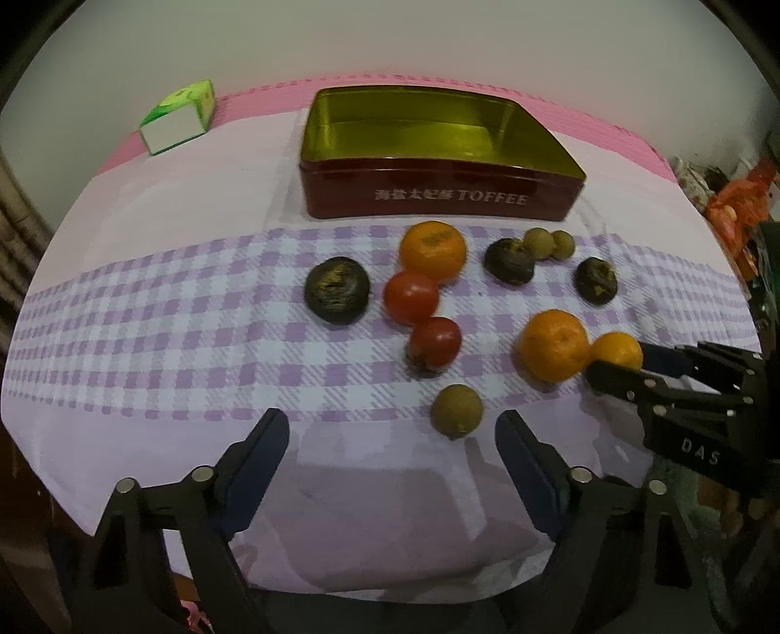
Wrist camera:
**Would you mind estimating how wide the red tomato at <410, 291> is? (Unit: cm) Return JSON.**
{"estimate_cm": 3.0}

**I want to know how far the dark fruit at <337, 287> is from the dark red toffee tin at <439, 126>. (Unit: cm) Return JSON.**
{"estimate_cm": 27.0}

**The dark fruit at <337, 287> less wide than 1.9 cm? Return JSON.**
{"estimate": false}

